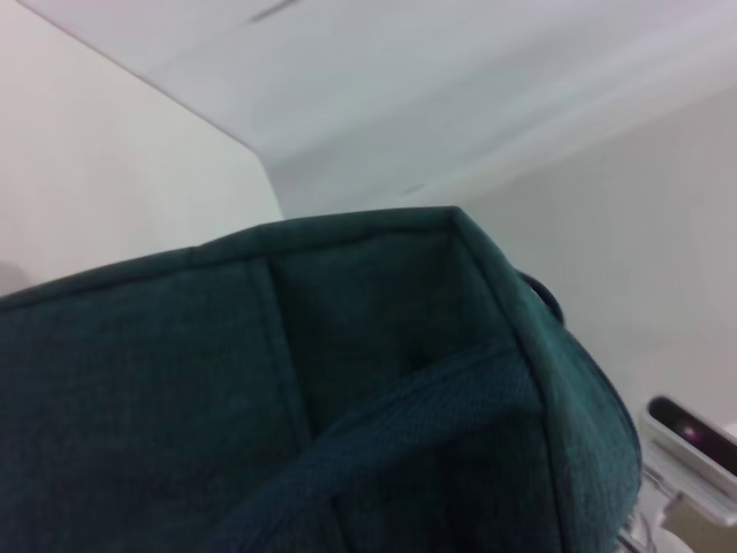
[INFO] depth to the spot at pixel (75,160): 41.0 centimeters
[INFO] depth margin the spot at pixel (635,86) over the spot at pixel (130,242): 71.7 centimeters
[INFO] depth order the spot at pixel (469,197) vs the spot at pixel (253,211) - farther: the spot at pixel (469,197)
[INFO] the spot at pixel (507,52) distance from viewpoint: 77.6 centimeters
[INFO] the spot at pixel (530,251) ↔ the spot at pixel (130,242) distance: 126.8 centimeters
[INFO] the spot at pixel (530,251) observed depth: 158.7 centimeters
